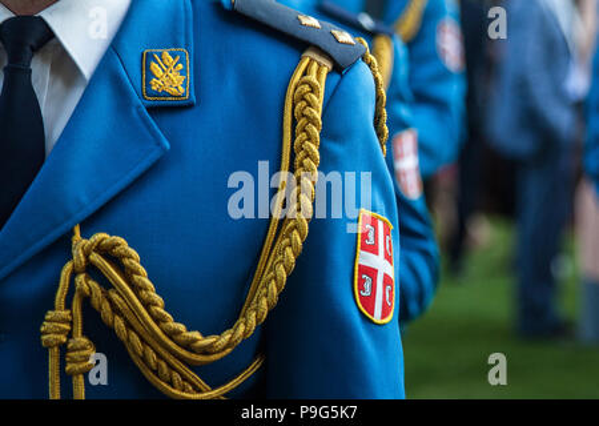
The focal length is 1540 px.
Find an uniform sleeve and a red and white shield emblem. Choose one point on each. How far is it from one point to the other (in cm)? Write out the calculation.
Uniform sleeve: at (329, 266), depth ≈ 118.9 cm
Red and white shield emblem: at (374, 268), depth ≈ 121.5 cm
Offset in the image plane ≈ 3.6 cm
Depth offset = 121.5 − 118.9 = 2.6 cm
Straight-line distance = √(offset in the image plane² + depth offset²) = √(3.6² + 2.6²) = 4.4 cm
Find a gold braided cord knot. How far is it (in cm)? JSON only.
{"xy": [151, 310], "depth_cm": 118.6}
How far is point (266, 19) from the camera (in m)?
1.240
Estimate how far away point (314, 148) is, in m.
1.190
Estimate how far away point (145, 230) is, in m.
1.196
